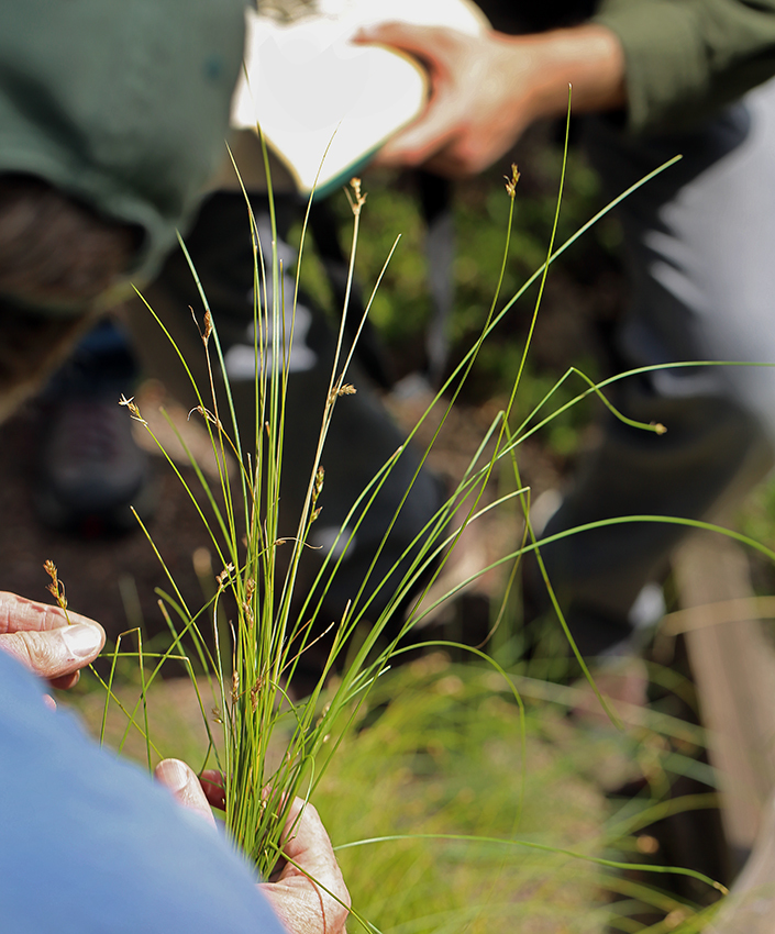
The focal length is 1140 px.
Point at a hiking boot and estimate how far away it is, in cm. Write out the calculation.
Location: (90, 443)
Edges: (88, 535), (95, 329)
Apparent size = sqrt((95 - 88)^2 + (535 - 329)^2) = 206 px
Actual size: about 22.9 cm
Depth = focal length * actual size / apparent size = 1140 * 22.9 / 206 = 126.7 cm
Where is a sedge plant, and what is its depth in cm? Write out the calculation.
Location: (266, 577)
Edges: (239, 846), (513, 170)
Apparent size = sqrt((513 - 239)^2 + (846 - 170)^2) = 729 px
Actual size: about 33.3 cm
Depth = focal length * actual size / apparent size = 1140 * 33.3 / 729 = 52.1 cm
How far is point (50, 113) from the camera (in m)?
0.678
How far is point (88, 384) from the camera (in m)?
1.324
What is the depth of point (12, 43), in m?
0.660
